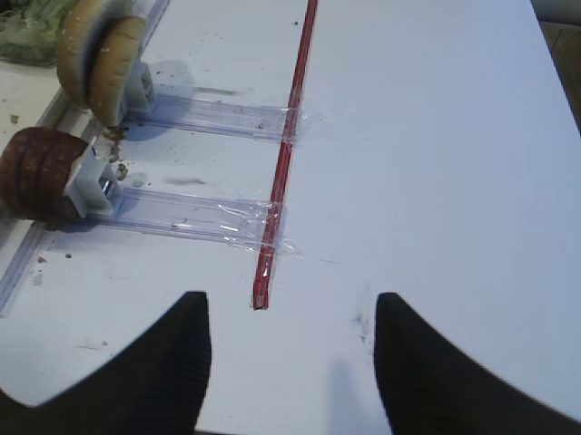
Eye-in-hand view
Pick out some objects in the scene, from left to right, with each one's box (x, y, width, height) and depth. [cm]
- clear container with lettuce: [0, 0, 78, 67]; 41.0 cm
- clear plastic strip: [0, 188, 300, 130]; 33.6 cm
- light brown bread bun: [56, 0, 77, 109]; 30.5 cm
- white plastic block: [64, 145, 59, 73]; 30.0 cm
- light brown bread bun: [89, 16, 57, 111]; 31.9 cm
- white plastic block: [119, 61, 36, 58]; 37.4 cm
- clear plastic strip: [126, 94, 167, 49]; 40.0 cm
- red strip: [253, 0, 66, 310]; 33.8 cm

